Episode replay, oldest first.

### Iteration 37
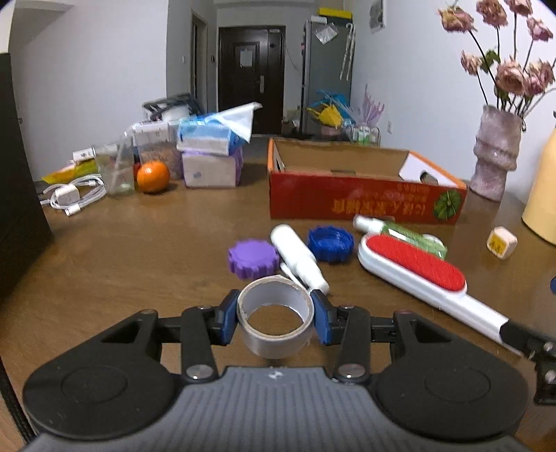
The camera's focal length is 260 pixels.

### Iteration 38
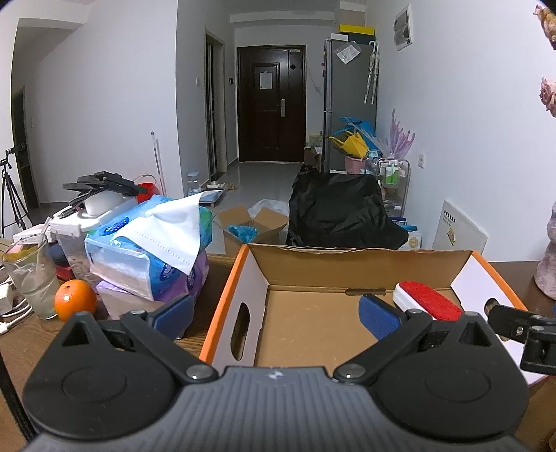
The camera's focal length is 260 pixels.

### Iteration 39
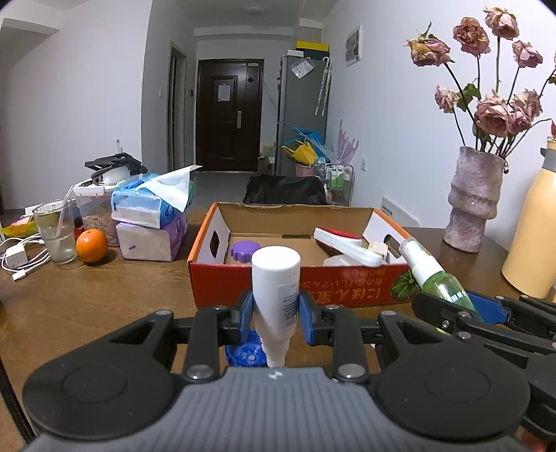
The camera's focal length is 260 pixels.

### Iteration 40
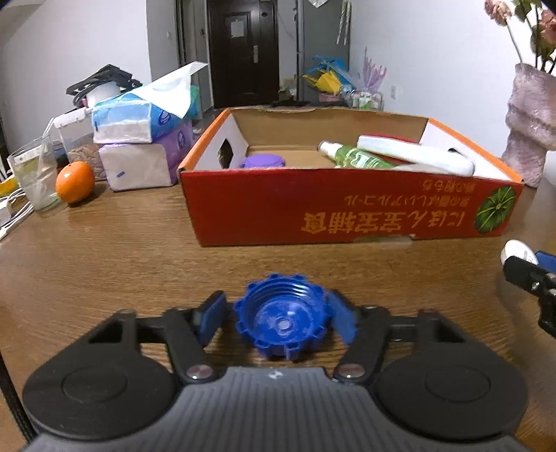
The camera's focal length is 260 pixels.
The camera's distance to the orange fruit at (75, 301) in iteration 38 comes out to twenty-five centimetres.
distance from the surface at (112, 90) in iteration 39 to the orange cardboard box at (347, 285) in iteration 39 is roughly two hundred ninety-one centimetres
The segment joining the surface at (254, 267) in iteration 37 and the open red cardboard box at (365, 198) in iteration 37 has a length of twenty centimetres.
